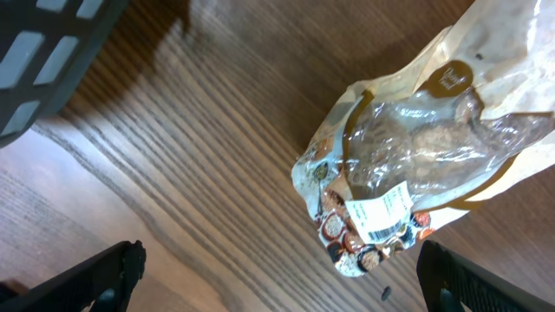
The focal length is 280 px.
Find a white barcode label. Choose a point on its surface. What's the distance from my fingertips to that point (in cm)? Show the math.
Where the fingertips would meet: pixel (275, 256), depth ≈ 9.5 cm
White barcode label: pixel (380, 215), depth ≈ 17.6 cm
Forward = object depth − fingertip depth = 17.6 − 9.5 = 8.1 cm
Right of the fingertips ≈ 6.5 cm
Down from the fingertips ≈ 0.3 cm
Straight-line distance = √(forward² + right² + down²) = √(8.1² + 6.5² + 0.3²) = 10.4 cm
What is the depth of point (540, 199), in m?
0.207
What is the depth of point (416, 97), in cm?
16.5
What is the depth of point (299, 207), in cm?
20.4
